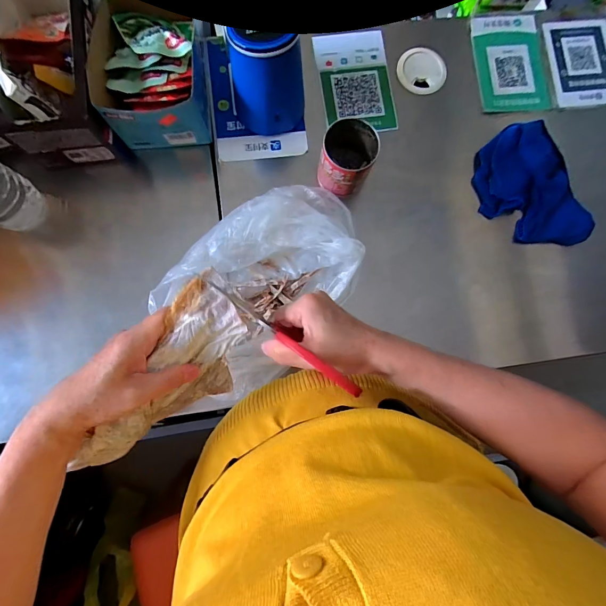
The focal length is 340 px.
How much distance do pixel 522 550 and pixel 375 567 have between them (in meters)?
0.06

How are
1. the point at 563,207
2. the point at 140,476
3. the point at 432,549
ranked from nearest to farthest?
the point at 432,549 < the point at 563,207 < the point at 140,476

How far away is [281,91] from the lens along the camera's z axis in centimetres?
38.8

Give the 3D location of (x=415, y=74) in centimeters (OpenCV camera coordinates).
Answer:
(15.7, -32.0, 47.0)

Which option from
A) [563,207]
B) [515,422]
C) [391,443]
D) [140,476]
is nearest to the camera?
[391,443]

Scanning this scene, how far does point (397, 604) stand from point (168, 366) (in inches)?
9.49

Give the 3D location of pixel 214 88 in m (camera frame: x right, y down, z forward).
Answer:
(-0.117, -0.284, 0.444)

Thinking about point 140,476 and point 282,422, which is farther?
point 140,476

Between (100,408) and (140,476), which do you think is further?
(140,476)

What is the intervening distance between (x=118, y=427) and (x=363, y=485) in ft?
0.73

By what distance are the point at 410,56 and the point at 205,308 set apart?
46.0 centimetres

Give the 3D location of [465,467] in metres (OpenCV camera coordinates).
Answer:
(0.117, 0.118, 0.242)

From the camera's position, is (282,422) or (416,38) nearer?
(282,422)

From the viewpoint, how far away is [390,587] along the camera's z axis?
12.2 cm

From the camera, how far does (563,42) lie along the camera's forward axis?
19.51 inches

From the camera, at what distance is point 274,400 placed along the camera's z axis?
32.7 cm

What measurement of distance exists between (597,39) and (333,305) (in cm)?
60.1

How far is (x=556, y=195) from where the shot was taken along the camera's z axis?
0.44 meters

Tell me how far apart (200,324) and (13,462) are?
0.16 m

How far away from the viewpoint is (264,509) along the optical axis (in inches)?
8.27

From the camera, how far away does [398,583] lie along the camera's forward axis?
122 mm

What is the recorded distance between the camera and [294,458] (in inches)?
9.28

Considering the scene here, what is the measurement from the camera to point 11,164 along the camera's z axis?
435mm
